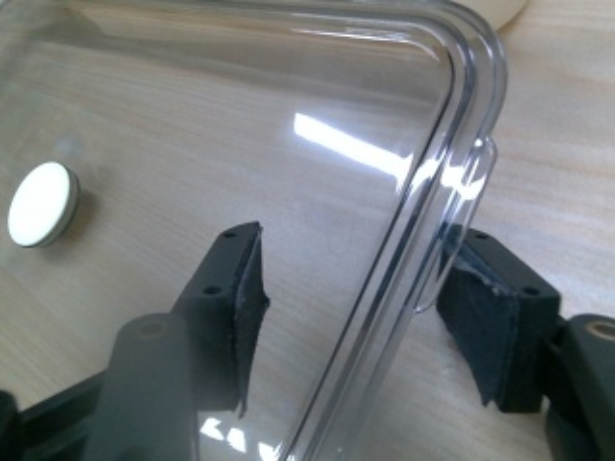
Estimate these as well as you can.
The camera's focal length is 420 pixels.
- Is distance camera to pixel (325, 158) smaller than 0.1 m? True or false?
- false
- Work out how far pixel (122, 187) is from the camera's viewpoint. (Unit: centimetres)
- approximately 17.4 cm
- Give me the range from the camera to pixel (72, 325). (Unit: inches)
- approximately 6.1 in
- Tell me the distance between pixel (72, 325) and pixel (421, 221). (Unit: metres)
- approximately 0.132 m
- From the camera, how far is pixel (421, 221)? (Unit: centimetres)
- approximately 11.4 cm
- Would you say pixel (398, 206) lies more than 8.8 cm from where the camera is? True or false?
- true
